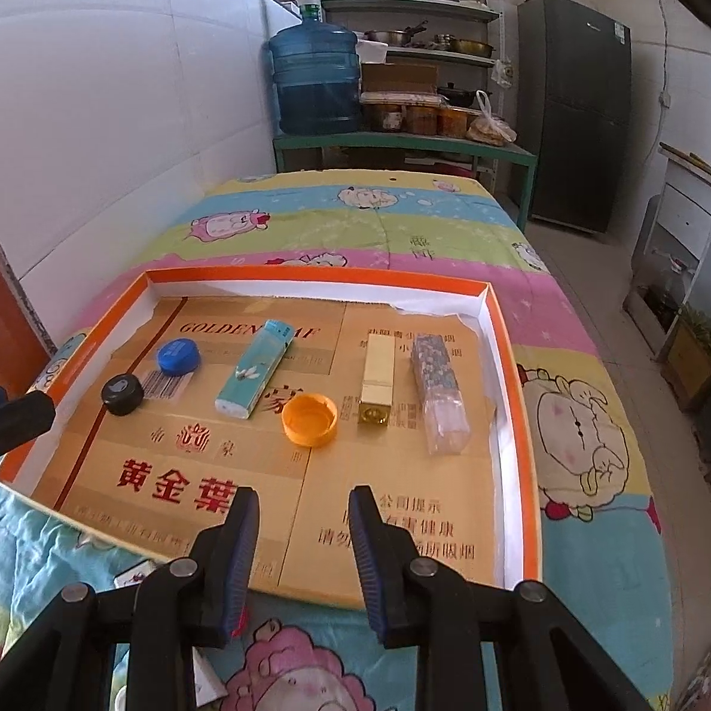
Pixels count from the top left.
Input: For reaching the orange-rimmed cardboard tray @ (311, 276), does the orange cap @ (309, 420) go up or down in the picture?
Output: up
Input: Relative to the teal lighter, tell me if the gold bar-shaped box @ (378, 383) is right or left in the image.
Output: right
Input: Looking at the picture, would you say the blue cap @ (177, 356) is left or right of the orange cap @ (309, 420)?
Output: left
Input: For a robot that picked up the gold bar-shaped box @ (378, 383), which way would it carry it to reach the black cap @ (122, 393), left or right in the frame?
Output: left
Input: To reach the gold bar-shaped box @ (378, 383) in this image, which way should the orange-rimmed cardboard tray @ (311, 276) go vertically?
Output: down
Input: If the black cap @ (122, 393) stays put, which way does the orange-rimmed cardboard tray @ (311, 276) go to reach it, right or left?
Output: left
Input: Would a finger opening of 5 centimetres be wide enough for the orange cap @ (309, 420)? Yes or no?
Output: yes
